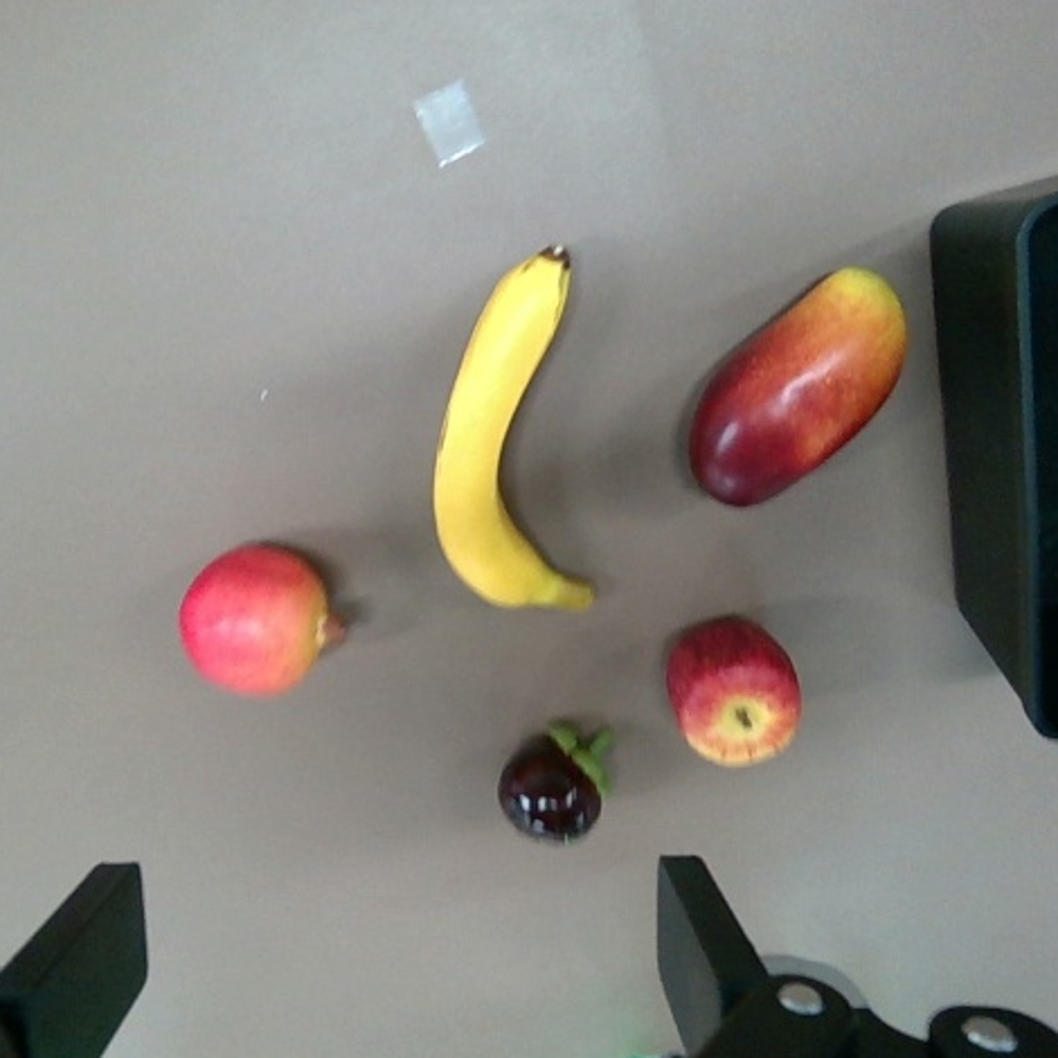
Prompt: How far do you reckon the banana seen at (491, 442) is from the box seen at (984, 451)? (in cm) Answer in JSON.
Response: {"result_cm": 22.3}

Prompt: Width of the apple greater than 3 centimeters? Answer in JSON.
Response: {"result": true}

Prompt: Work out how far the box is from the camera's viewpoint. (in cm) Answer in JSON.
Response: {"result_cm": 38.7}

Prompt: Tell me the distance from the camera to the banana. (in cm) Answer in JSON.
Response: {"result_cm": 42.5}

